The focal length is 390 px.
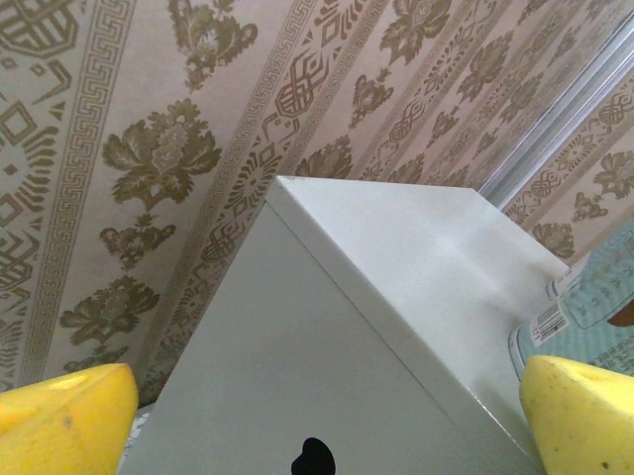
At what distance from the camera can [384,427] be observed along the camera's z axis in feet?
0.367

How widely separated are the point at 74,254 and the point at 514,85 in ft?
1.516

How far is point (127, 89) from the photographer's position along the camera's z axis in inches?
7.03

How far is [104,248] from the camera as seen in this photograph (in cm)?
23.6

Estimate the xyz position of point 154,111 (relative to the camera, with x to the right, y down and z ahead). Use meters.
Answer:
(-0.084, -0.064, 0.194)

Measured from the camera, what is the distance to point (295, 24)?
8.24 inches

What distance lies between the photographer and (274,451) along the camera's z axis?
144 mm

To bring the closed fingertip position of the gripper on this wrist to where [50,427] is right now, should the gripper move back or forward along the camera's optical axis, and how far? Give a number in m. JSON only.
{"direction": "back", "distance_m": 0.027}

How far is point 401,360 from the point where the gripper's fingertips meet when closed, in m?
0.024

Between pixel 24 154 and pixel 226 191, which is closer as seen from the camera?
pixel 24 154

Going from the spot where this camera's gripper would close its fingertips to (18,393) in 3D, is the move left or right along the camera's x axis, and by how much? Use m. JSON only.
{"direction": "left", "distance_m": 0.062}

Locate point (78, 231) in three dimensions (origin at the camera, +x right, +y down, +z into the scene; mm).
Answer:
(-136, -4, 216)

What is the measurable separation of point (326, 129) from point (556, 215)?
484 millimetres

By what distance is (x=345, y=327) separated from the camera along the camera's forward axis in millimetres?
118

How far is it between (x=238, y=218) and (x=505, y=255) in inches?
7.44

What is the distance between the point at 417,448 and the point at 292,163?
22.5 cm

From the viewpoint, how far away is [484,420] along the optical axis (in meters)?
0.094

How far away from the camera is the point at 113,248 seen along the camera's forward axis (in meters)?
0.240

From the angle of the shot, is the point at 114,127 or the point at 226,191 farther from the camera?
the point at 226,191

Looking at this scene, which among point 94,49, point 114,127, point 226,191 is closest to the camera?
point 94,49

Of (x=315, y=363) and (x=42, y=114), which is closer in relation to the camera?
(x=315, y=363)

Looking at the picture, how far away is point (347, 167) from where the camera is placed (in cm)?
34.5

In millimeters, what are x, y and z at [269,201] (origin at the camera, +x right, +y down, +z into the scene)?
(-18, -13, 134)

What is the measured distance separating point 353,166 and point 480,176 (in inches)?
13.00

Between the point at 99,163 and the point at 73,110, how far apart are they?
3.2 cm

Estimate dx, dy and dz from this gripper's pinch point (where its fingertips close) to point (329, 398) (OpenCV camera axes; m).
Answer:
(0.001, 0.018, 0.031)

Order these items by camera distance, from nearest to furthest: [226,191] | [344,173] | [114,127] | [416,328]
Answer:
[416,328] < [114,127] < [226,191] < [344,173]
